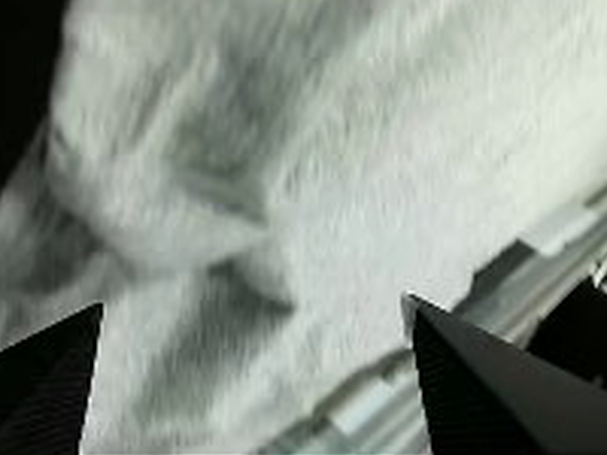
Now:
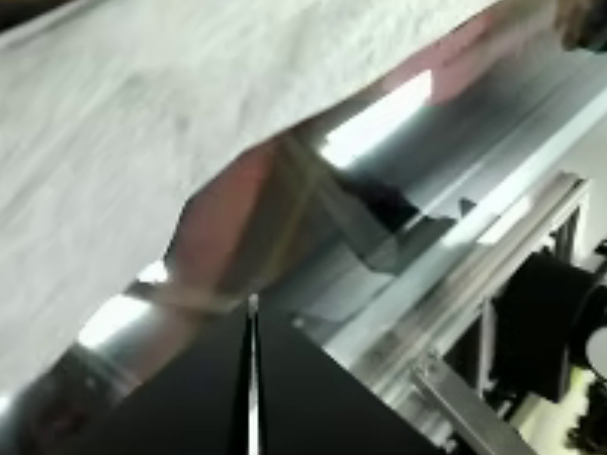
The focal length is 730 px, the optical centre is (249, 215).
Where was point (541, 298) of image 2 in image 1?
[589, 333]
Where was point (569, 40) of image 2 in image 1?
out of view
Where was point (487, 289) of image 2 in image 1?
[540, 314]
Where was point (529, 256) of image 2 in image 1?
[580, 286]
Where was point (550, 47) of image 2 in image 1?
out of view
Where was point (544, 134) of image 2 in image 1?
out of view
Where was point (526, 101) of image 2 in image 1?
out of view
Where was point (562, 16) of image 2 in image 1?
out of view
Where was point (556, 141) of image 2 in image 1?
out of view
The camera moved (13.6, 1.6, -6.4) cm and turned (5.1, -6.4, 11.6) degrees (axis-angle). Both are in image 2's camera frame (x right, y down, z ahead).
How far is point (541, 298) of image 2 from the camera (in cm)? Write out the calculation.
Match in image 1: (589, 333)
Lens distortion: small
With the camera's turn undone = (589, 333) rotated by (-5.1, 6.4, -11.6) degrees = (725, 324)
Parallax in x = 725 - 541 = 184 px
Pixels from centre = 725 - 249 = 476 px
Depth = (focal length · move right - pixels from centre · move ahead) / parallax = (730 · 13.6 - 476 · (-6.4)) / 184 = (9928 - (-3046.4)) / 184 = 12974.4 / 184 = 70.5 cm
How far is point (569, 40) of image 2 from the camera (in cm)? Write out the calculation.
Match in image 1: out of view, so can't triangulate
Depth by eye ≈ 72.0 cm
